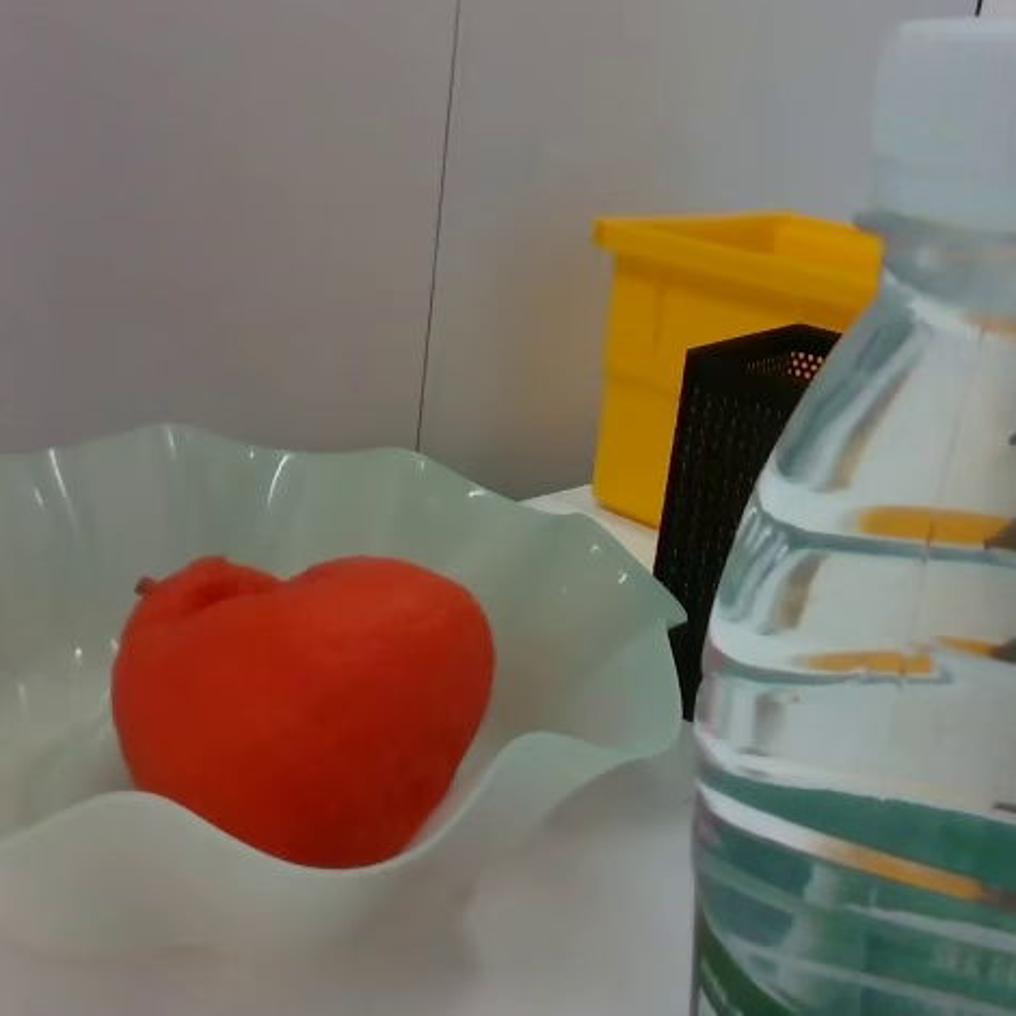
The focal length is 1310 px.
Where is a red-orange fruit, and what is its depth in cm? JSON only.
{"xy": [305, 703], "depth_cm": 26.1}
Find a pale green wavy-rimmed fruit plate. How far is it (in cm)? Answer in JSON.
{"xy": [22, 522], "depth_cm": 35.4}
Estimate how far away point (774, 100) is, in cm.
66.1
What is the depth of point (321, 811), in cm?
26.6
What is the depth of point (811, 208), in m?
0.717
